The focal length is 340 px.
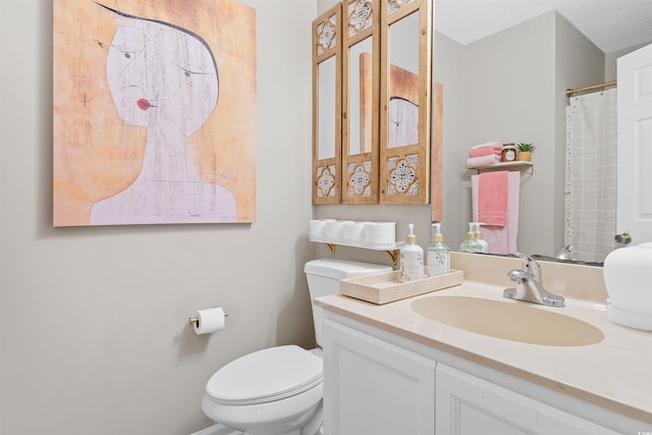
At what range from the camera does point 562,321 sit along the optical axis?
35.4 inches

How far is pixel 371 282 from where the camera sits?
119 centimetres

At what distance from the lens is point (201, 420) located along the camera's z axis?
1.59 metres

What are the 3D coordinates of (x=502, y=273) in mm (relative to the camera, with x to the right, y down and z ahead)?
(632, 200, 1202)

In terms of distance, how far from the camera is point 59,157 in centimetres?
124

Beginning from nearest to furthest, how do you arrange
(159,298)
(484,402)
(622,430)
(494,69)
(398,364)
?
(622,430) → (484,402) → (398,364) → (494,69) → (159,298)

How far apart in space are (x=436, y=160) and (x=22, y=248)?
1589 mm

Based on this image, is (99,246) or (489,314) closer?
(489,314)

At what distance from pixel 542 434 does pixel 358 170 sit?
1.28 m

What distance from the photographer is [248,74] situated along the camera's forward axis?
1.67 meters

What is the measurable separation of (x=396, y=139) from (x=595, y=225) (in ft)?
2.61

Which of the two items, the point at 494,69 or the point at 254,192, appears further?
the point at 254,192

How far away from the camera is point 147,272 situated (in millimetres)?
1450

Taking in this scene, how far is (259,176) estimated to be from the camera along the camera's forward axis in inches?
68.7

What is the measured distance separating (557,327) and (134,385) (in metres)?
1.58

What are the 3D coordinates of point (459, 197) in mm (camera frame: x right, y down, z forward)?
(532, -81, 1334)

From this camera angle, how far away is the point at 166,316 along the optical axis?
1493 mm

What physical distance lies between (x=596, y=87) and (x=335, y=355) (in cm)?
113

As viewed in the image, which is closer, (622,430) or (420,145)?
(622,430)

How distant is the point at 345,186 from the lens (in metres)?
1.74

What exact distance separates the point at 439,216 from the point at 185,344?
1266mm

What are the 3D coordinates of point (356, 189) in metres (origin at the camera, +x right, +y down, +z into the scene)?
(0.15, -0.14, 1.69)

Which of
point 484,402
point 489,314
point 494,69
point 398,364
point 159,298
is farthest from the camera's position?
point 159,298
